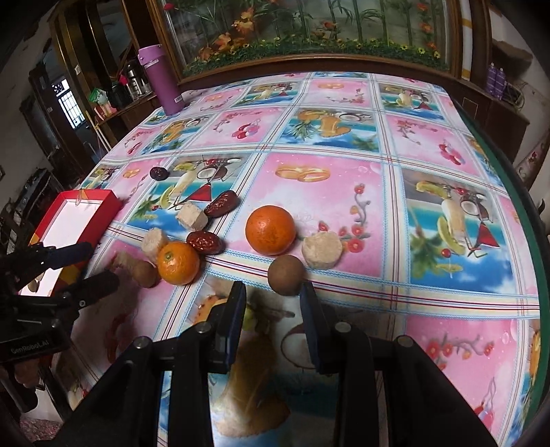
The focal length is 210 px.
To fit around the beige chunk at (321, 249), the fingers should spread 2.6 centimetres.
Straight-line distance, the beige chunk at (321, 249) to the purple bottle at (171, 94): 55.2 centimetres.
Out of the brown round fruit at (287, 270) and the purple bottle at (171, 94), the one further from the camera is the purple bottle.
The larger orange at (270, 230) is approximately 3.4 centimetres in width.
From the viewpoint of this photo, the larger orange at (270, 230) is 13.3 centimetres away.
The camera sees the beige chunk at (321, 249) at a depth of 13.4 centimetres.
